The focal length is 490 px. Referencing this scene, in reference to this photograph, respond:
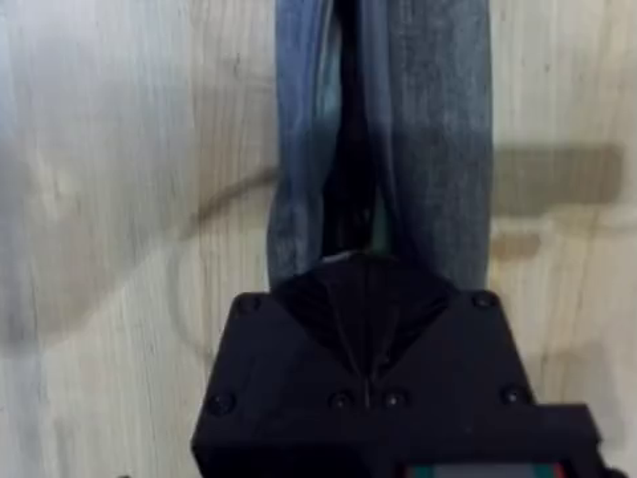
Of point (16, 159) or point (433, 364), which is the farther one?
point (16, 159)

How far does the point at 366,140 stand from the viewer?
202 millimetres

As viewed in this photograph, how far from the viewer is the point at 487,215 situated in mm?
209

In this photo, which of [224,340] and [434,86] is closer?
[224,340]

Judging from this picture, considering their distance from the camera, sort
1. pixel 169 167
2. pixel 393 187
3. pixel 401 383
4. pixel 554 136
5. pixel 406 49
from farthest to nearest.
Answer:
pixel 169 167, pixel 554 136, pixel 393 187, pixel 406 49, pixel 401 383

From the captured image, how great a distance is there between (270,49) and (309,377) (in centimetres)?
16.5

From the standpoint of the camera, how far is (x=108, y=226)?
26.5 centimetres

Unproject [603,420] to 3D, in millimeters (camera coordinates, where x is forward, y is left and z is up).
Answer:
(250, -154, -98)

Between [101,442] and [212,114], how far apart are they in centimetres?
20.1

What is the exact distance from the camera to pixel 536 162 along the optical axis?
0.747 ft

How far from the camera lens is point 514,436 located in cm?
10.5

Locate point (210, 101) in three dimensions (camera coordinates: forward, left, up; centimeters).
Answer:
(24.4, 5.3, 6.8)

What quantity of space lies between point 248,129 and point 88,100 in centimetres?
8.2

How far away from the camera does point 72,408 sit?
11.54 inches

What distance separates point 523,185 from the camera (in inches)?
9.09

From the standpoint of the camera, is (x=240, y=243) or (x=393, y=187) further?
(x=240, y=243)

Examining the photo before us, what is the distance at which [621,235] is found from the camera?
0.229m

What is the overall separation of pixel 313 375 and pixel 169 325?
16.0 cm

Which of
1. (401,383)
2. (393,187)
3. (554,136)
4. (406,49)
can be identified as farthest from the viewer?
(554,136)

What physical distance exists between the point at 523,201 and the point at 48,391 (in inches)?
11.11

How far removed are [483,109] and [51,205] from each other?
223 mm

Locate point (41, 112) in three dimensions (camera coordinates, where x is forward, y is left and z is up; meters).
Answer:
(0.257, 0.139, 0.064)

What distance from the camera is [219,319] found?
0.268 m
